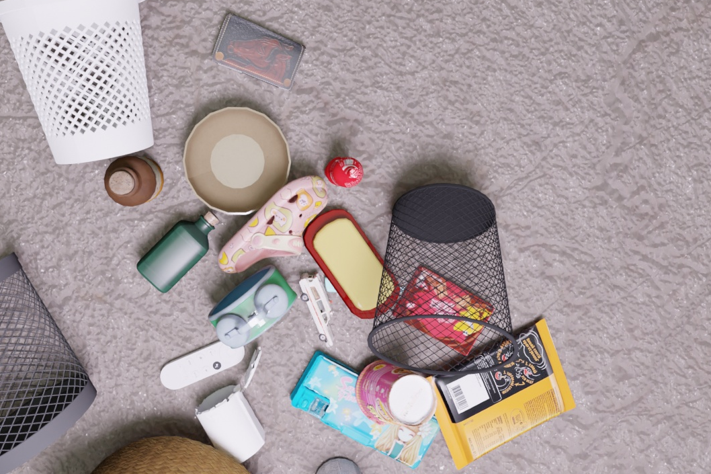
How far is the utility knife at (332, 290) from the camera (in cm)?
94.7
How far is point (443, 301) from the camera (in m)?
0.944
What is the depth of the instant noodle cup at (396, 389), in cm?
88.6
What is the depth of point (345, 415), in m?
0.934
